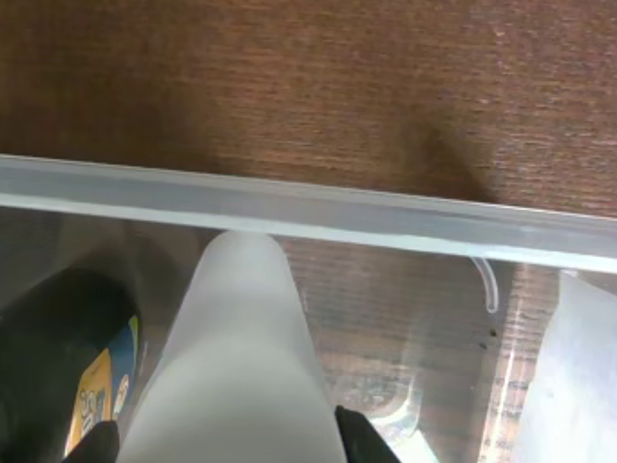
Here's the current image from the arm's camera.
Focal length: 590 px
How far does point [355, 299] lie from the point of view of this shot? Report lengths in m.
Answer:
0.180 m
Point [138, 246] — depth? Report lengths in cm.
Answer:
17.3 cm
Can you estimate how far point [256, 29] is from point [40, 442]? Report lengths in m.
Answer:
0.119 m
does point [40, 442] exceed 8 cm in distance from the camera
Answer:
yep
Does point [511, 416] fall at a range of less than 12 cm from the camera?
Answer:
nope
